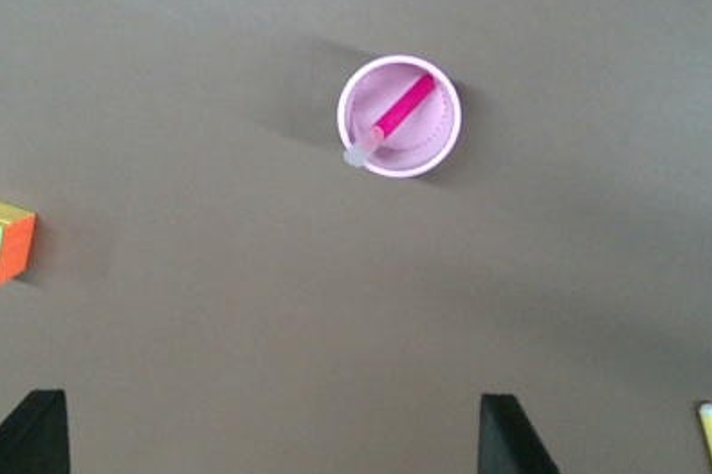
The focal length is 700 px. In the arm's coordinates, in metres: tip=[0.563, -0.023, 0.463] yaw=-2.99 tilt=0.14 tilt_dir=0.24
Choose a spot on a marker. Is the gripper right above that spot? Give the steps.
Marker: at (402, 110)
Going straight down, the gripper lands at: (380, 189)
Error right in the picture ~ 0.022 m
Error up in the picture ~ 0.071 m
Picture right, in the arm's axes = (cos(yaw), sin(yaw)) = (cos(-2.99), sin(-2.99)) = (-0.989, -0.151)
Picture up, in the arm's axes = (-sin(yaw), cos(yaw)) = (0.151, -0.989)
Move = error right * picture right + error up * picture up = 0.022 * (-0.989, -0.151) + 0.071 * (0.151, -0.989) = (-0.011, -0.074) m
New position = tip + move = (0.563, -0.023) + (-0.011, -0.074) = (0.552, -0.097) m
Length of the move = sqrt((-0.011)**2 + (-0.074)**2) = 0.075 m
Lined up (within 0.02 m)? 0.075 >= 0.02, so no
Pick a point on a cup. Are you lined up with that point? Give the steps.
Cup: at (438, 136)
Going straight down, the gripper lands at: (380, 189)
Error right in the picture ~ 0.051 m
Error up in the picture ~ 0.049 m
Picture right, in the arm's axes = (cos(yaw), sin(yaw)) = (cos(-2.99), sin(-2.99)) = (-0.989, -0.151)
Picture up, in the arm's axes = (-sin(yaw), cos(yaw)) = (0.151, -0.989)
Move = error right * picture right + error up * picture up = 0.051 * (-0.989, -0.151) + 0.049 * (0.151, -0.989) = (-0.043, -0.056) m
New position = tip + move = (0.563, -0.023) + (-0.043, -0.056) = (0.520, -0.079) m
Length of the move = sqrt((-0.043)**2 + (-0.056)**2) = 0.071 m
Lined up (within 0.02 m)? 0.071 >= 0.02, so no
